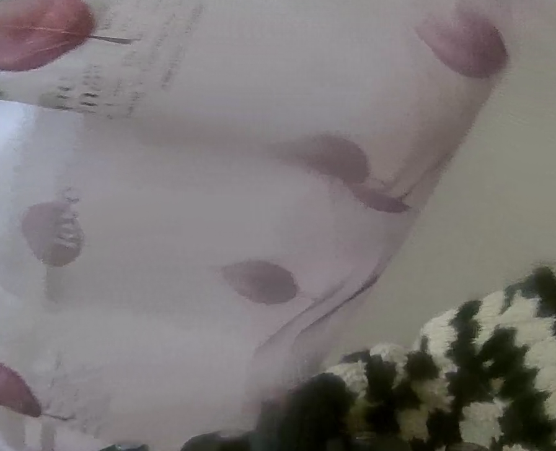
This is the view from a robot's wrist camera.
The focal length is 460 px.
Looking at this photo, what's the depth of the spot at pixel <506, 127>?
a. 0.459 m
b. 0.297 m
b. 0.297 m
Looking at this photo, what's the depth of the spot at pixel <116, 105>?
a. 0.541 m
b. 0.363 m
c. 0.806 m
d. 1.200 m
b. 0.363 m
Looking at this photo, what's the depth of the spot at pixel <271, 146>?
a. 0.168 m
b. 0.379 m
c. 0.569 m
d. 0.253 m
b. 0.379 m
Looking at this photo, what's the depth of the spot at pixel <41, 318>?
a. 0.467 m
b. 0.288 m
a. 0.467 m
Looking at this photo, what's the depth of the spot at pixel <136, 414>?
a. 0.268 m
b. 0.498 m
b. 0.498 m
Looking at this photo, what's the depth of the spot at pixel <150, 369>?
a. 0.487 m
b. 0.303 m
a. 0.487 m
